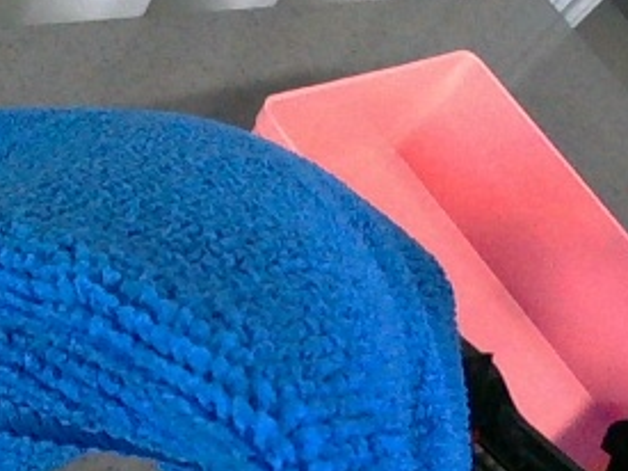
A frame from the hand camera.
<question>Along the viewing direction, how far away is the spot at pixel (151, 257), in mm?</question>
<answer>82 millimeters</answer>
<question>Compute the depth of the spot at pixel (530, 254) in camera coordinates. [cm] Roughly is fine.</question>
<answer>68 centimeters</answer>
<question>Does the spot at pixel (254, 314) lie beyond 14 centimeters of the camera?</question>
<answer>no</answer>
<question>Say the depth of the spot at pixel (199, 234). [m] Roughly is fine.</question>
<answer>0.09 meters</answer>
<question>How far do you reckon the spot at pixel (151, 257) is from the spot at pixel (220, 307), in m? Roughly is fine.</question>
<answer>0.01 meters</answer>
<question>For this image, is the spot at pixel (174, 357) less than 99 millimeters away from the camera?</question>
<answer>yes</answer>
